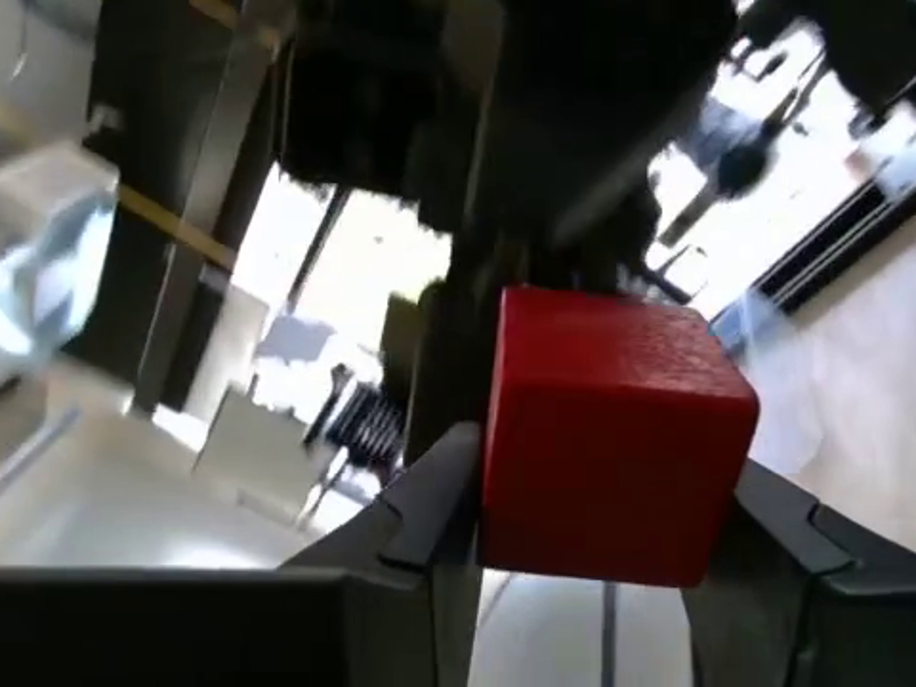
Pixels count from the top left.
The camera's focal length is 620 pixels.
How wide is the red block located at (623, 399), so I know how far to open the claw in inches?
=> 1.2 inches.
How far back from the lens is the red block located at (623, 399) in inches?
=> 2.5 inches.
